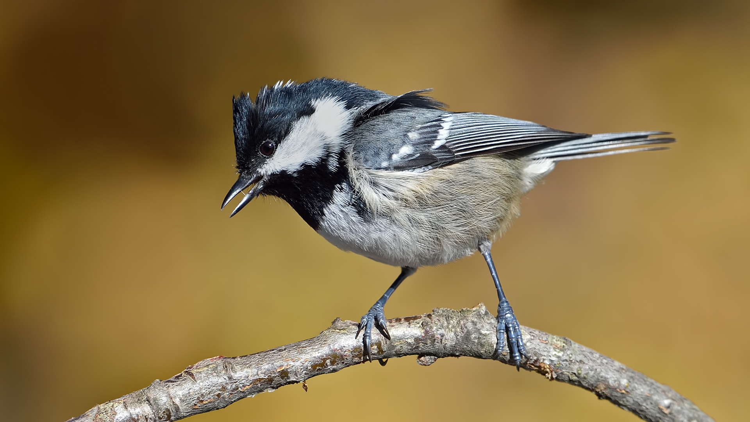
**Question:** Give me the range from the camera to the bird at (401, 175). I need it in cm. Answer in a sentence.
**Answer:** The camera is separated from the bird at (401, 175) by 12.8 cm.

